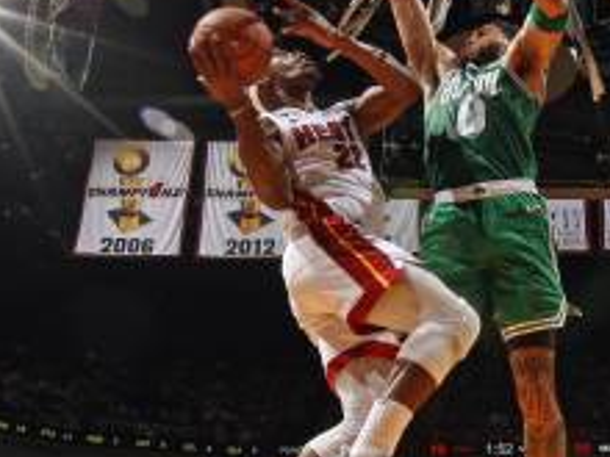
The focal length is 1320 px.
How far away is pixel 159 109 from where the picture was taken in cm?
2157

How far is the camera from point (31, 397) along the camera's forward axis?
33.2m

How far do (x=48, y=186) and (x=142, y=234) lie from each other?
9.17 metres

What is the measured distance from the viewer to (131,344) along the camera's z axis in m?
35.3

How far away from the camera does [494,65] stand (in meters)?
5.10

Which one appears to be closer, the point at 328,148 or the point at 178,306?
the point at 328,148

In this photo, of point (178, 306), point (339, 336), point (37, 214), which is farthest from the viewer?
point (178, 306)

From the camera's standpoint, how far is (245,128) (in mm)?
4268

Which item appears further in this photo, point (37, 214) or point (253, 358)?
point (253, 358)

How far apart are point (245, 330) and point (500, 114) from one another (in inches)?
1189

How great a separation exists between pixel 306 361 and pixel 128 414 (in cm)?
464

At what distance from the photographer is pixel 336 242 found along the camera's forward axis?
4.57 meters

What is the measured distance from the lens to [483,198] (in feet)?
15.8

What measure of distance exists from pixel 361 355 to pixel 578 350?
29781mm

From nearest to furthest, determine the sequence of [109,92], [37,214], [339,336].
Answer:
[339,336]
[109,92]
[37,214]

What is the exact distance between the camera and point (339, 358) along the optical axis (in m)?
4.78

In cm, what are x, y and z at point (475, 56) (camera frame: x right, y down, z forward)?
(69, -70, 539)

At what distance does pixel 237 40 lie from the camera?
4.07 m

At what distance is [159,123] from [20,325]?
566 inches

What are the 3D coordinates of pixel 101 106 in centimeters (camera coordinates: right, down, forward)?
(-305, -183, 2111)

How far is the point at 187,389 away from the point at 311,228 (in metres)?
30.4

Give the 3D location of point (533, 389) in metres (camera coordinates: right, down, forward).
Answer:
(0.84, 0.59, 4.79)

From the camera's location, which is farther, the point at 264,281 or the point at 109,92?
the point at 264,281
